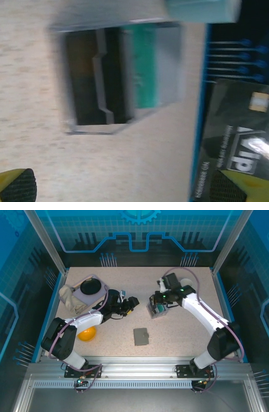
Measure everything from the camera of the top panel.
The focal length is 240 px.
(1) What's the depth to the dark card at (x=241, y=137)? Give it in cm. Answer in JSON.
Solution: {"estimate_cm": 16}
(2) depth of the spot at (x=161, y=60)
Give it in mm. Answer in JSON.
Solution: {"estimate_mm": 270}
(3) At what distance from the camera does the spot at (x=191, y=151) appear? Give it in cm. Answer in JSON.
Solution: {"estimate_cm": 65}
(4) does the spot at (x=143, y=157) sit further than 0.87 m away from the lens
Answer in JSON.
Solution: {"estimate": false}
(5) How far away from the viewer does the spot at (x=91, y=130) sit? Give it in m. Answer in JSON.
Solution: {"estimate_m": 0.27}
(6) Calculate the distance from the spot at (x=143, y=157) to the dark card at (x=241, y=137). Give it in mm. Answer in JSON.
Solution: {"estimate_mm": 262}
